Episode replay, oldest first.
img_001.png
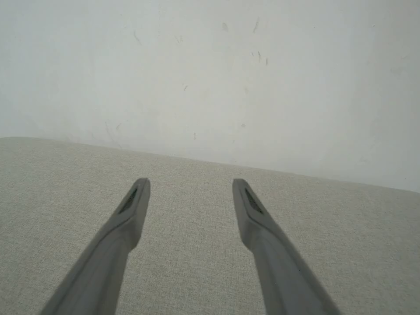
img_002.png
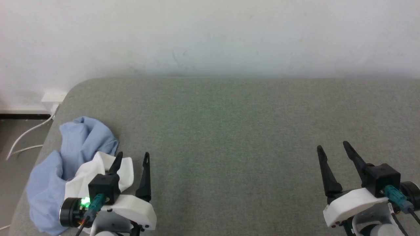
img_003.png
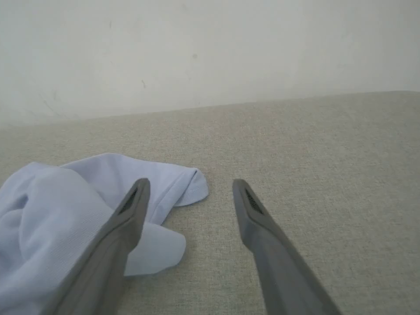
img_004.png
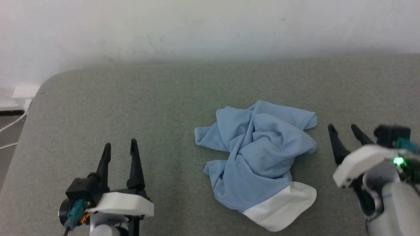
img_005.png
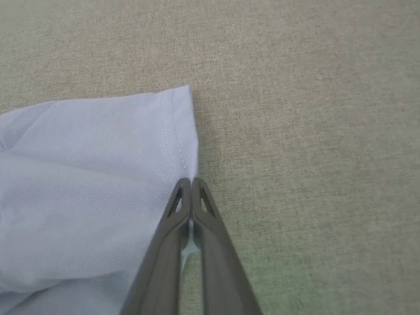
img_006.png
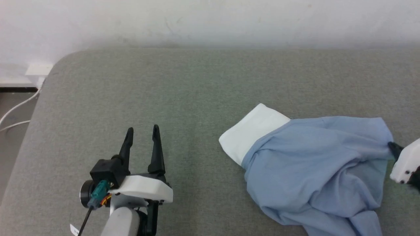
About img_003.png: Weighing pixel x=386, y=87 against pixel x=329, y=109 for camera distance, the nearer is pixel x=329, y=109.
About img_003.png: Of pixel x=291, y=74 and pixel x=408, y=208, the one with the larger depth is pixel x=291, y=74.
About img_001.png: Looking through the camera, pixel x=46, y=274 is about 8.1 inches away.
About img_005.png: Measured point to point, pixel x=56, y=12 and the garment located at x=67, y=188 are 7.3 inches apart.
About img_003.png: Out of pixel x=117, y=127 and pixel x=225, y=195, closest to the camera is pixel x=225, y=195.
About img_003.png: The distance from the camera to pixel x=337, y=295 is 6.0 inches.
